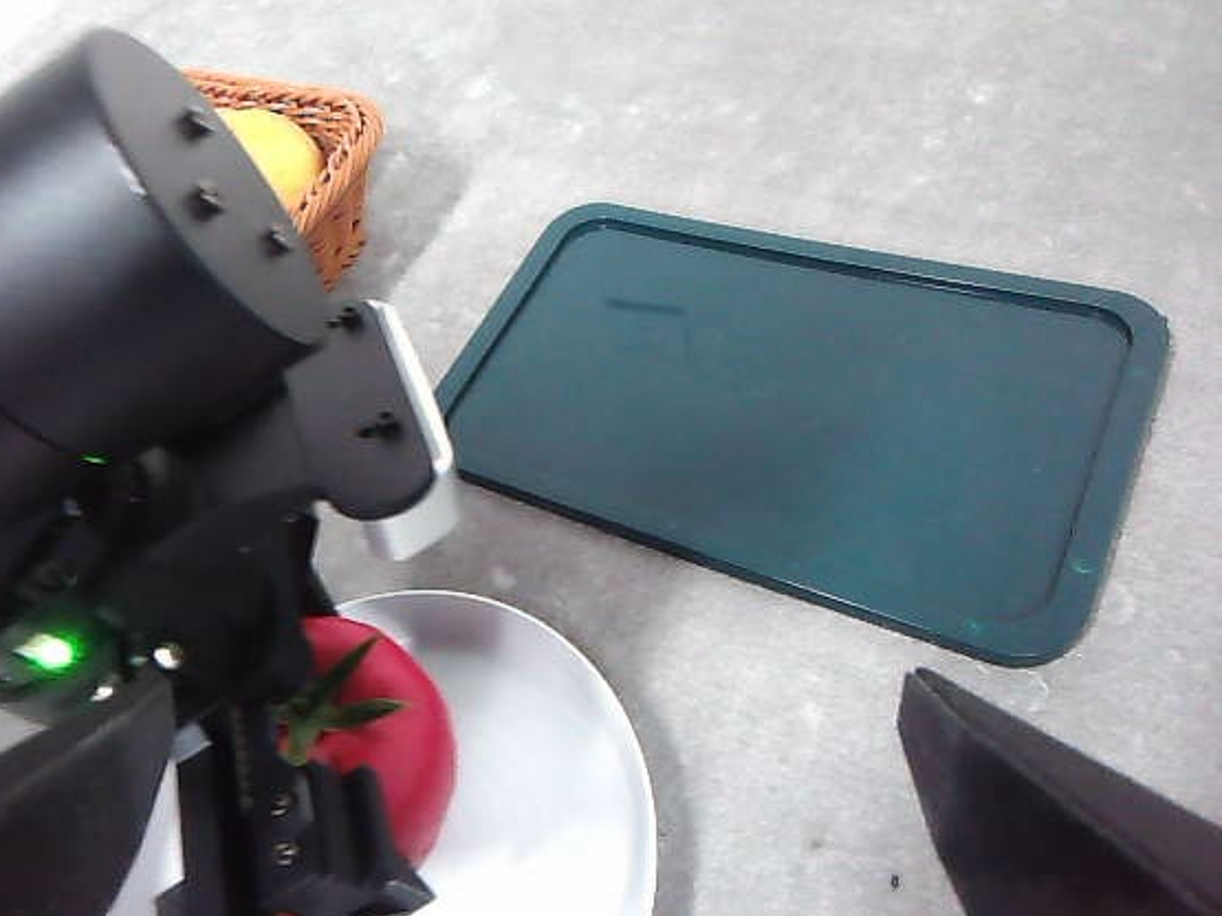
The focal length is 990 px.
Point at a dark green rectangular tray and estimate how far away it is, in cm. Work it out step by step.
Position in the image: (815, 412)
Opposite edges: (494, 305), (1128, 500)
Size in the image = √((1128 − 494)² + (500 − 305)²) = 663 px
Actual size ≈ 26.7 cm
Depth = focal length × actual size ÷ size in the image = 990 × 26.7 ÷ 663 = 39.9 cm
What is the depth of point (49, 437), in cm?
16.8
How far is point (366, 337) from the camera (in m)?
0.211
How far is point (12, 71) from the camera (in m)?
0.746
